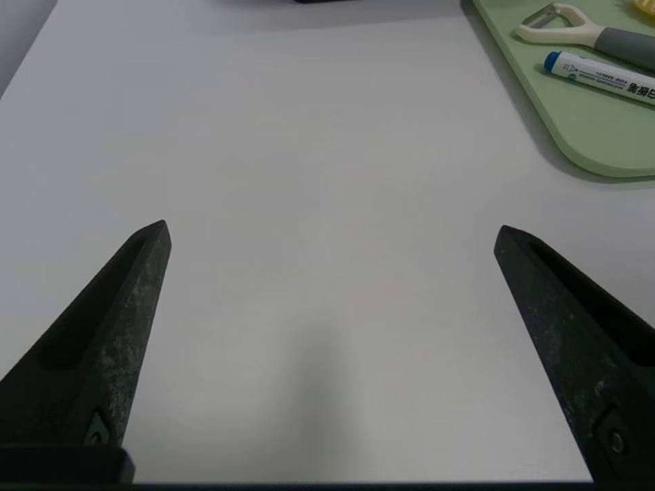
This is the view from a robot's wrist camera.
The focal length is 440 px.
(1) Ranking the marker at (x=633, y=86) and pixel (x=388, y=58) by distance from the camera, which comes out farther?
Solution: pixel (x=388, y=58)
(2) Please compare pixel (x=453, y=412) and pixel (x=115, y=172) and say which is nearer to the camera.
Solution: pixel (x=453, y=412)
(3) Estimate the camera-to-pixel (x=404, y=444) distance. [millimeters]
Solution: 194
